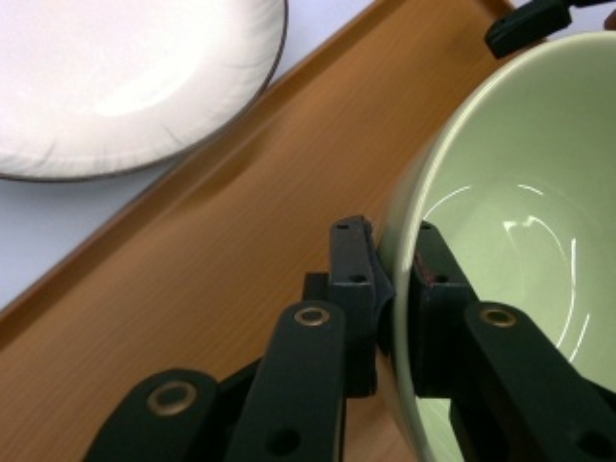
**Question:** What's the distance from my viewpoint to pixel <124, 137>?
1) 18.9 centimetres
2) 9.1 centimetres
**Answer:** 1)

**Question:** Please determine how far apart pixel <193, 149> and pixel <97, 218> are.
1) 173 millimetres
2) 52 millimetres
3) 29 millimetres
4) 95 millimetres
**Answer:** 2)

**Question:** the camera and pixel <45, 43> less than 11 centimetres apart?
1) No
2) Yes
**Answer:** 1)

